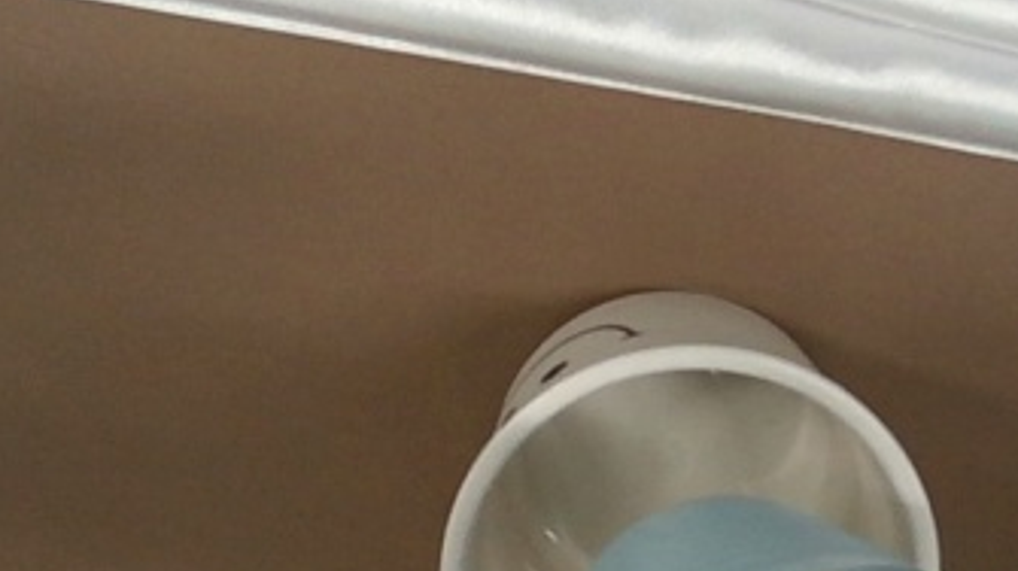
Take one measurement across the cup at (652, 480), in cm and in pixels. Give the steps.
Real span ≈ 8.0 cm
Opposite edges: (443, 560), (858, 403)
Span in the image = √((858 - 443)² + (560 - 403)²) = 444 px
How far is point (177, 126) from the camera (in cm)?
28.3
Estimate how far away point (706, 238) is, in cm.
29.0
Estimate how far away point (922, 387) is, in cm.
29.9
